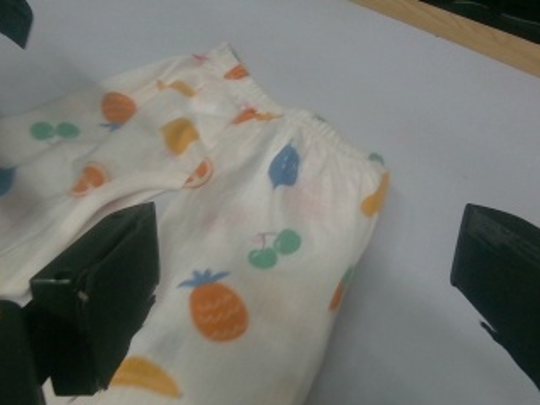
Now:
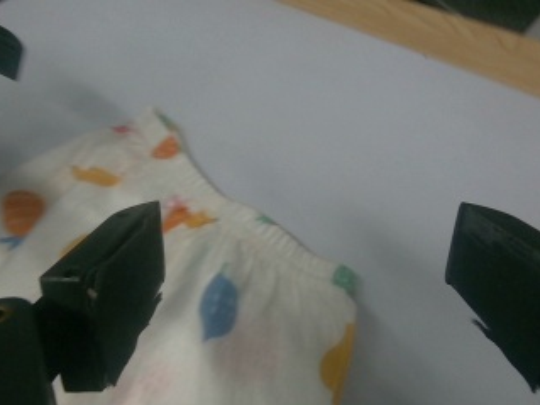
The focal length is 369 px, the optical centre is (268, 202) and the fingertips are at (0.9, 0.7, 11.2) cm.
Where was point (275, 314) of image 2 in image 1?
[324, 179]
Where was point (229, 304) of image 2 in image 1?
[293, 166]
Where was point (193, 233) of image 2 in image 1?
[263, 123]
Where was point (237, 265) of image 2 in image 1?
[300, 141]
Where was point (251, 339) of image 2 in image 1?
[307, 195]
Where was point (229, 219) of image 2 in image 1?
[292, 115]
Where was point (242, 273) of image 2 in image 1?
[303, 147]
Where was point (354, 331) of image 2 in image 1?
[385, 189]
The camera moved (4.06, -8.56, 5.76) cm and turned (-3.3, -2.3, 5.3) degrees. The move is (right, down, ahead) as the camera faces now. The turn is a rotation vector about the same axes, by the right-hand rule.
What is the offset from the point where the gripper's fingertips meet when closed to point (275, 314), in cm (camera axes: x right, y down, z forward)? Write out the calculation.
In image 1: (324, 179)
Lens distortion: small
Corrected for the turn = (324, 179) rotated by (3.3, 2.3, -5.3) degrees = (336, 152)
Parallax in y = 152 - 314 = -162 px
Pixels from centre = 152 - 202 = -50 px
Depth = (focal length · move down - pixels from centre · move ahead) / parallax = (369 · (-8.56) - (-50) · 5.76) / (-162) = (-3158.64 - (-288)) / (-162) = -2870.64 / (-162) = 17.7 cm
Right of the camera = (x - centre x) · depth / focal length = (275 - 268) · 17.7 / 369 = 0.3 cm
Down from the camera = (y - centre y) · depth / focal length = (314 - 202) · 17.7 / 369 = 5.4 cm
From the fingertips = (right, down, depth) - fingertips = (0.3, 5.4, 17.7) - (0.9, 0.7, 11.2) = (-0.6, 4.7, 6.5) cm
Between the fingers? no
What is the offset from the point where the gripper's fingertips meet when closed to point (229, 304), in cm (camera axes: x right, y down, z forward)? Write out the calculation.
In image 1: (293, 166)
Lens distortion: small
Corrected for the turn = (293, 166) rotated by (3.3, 2.3, -5.3) degrees = (304, 141)
Parallax in y = 141 - 304 = -163 px
Pixels from centre = 141 - 202 = -61 px
Depth = (focal length · move down - pixels from centre · move ahead) / parallax = (369 · (-8.56) - (-61) · 5.76) / (-163) = (-3158.64 - (-351.36)) / (-163) = -2807.28 / (-163) = 17.2 cm
Right of the camera = (x - centre x) · depth / focal length = (229 - 268) · 17.2 / 369 = -1.8 cm
Down from the camera = (y - centre y) · depth / focal length = (304 - 202) · 17.2 / 369 = 4.8 cm
From the fingertips = (right, down, depth) - fingertips = (-1.8, 4.8, 17.2) - (0.9, 0.7, 11.2) = (-2.7, 4.1, 6.0) cm
Between the fingers? no
